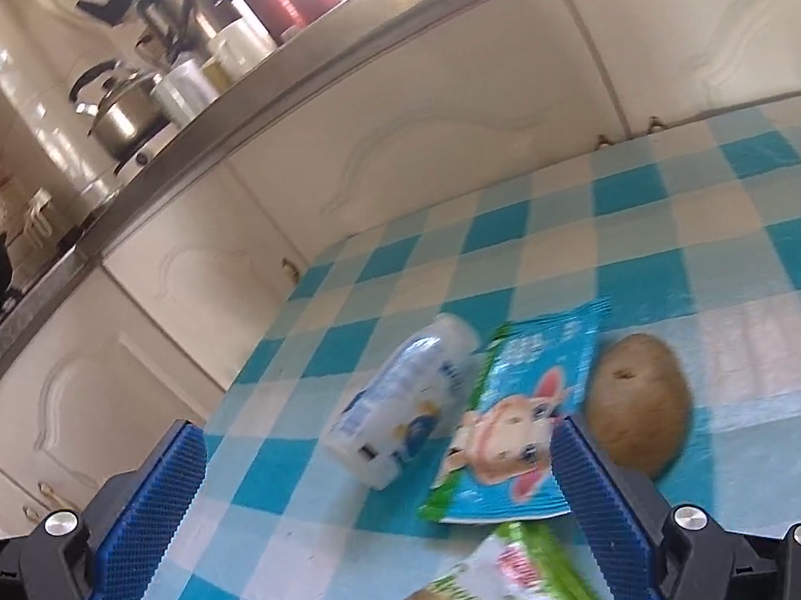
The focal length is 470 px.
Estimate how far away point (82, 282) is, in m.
0.707
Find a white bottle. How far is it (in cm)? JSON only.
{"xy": [423, 382], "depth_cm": 22.1}
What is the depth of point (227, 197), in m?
0.546
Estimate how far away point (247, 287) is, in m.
0.654
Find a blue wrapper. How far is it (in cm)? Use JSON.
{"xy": [494, 474], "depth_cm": 18.3}
